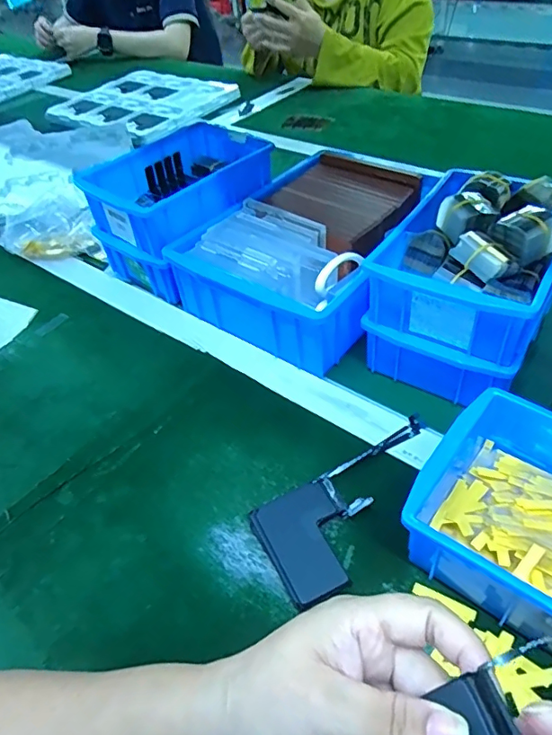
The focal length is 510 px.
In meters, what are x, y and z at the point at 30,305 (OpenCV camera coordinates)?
(-0.295, -0.074, 0.609)

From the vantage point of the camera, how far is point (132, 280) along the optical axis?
2.080ft

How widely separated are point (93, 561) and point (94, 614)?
0.038 metres

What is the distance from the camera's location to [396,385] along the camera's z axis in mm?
478

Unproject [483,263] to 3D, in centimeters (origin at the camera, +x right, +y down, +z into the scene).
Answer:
(15.9, -8.0, 39.0)

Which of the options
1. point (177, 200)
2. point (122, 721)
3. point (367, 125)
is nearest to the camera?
point (122, 721)

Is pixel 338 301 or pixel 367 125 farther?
pixel 367 125

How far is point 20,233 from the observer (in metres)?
0.670

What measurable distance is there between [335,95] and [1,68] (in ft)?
3.338

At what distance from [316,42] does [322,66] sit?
0.048 m

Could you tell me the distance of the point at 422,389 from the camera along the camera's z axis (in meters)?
0.466

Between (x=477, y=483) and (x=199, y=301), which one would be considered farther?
(x=199, y=301)

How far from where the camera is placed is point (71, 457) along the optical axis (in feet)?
1.430

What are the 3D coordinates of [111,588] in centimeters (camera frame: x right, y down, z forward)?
(-11.5, 15.5, 35.5)

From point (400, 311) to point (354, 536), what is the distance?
182mm

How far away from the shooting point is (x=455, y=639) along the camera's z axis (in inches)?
8.06

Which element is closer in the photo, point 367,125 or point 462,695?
point 462,695

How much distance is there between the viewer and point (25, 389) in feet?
1.661

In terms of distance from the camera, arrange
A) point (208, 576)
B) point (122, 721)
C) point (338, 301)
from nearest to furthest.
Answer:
1. point (122, 721)
2. point (208, 576)
3. point (338, 301)

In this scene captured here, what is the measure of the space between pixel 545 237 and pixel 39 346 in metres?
0.504

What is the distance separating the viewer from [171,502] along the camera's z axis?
1.311 feet

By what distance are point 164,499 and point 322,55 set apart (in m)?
1.048

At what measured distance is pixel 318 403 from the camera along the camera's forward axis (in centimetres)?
46.1
